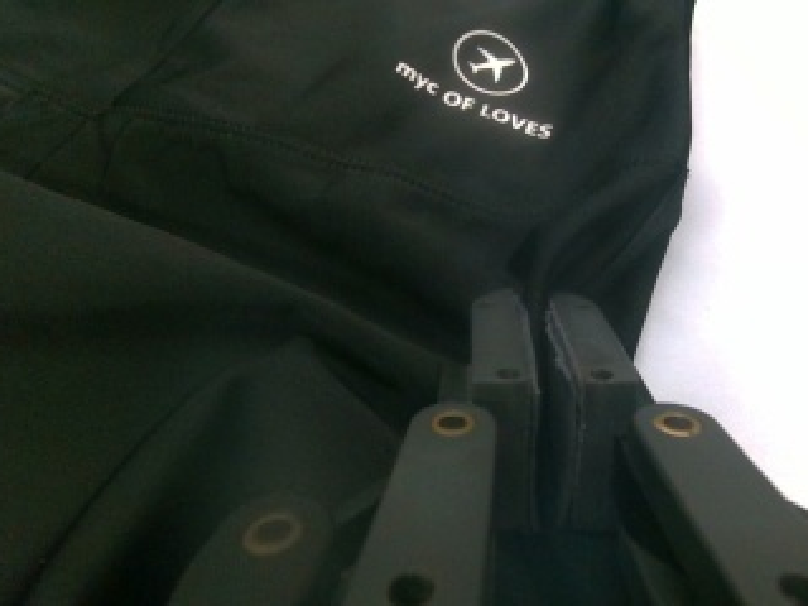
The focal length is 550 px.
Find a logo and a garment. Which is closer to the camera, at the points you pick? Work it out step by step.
Logo: pixel (488, 59), depth ≈ 17.3 cm
Garment: pixel (256, 175), depth ≈ 15.2 cm
Compare the depths: 15.2 < 17.3
Closer to the camera: garment
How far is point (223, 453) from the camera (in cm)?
10.7
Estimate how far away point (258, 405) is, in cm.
11.5
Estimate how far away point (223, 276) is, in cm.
13.0
